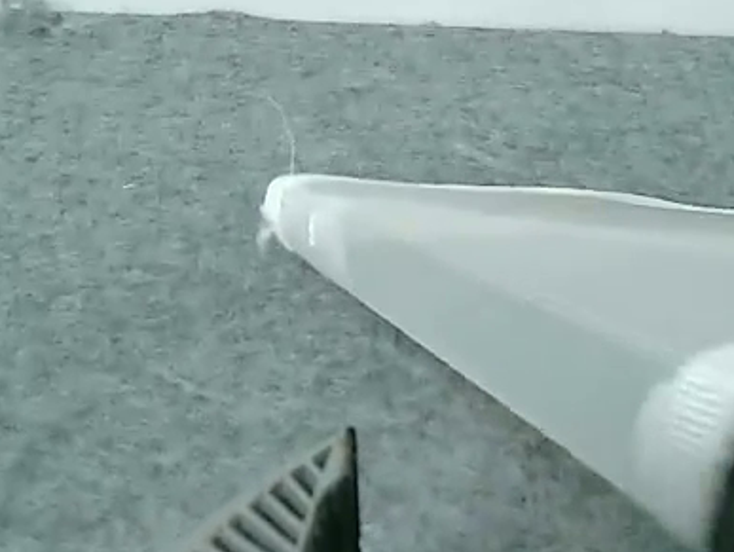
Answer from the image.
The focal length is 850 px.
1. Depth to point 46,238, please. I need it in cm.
38.4 cm
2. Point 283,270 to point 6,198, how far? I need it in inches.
5.4 in
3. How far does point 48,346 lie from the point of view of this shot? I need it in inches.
13.3 in
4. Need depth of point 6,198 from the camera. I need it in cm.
40.5 cm
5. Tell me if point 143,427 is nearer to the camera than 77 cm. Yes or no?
yes
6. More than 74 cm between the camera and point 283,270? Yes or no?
no
